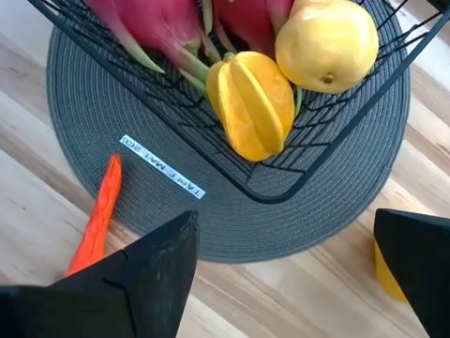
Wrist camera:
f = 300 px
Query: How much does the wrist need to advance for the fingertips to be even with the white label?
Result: 19.0 centimeters or so.
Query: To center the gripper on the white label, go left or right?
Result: Going by the photo, left.
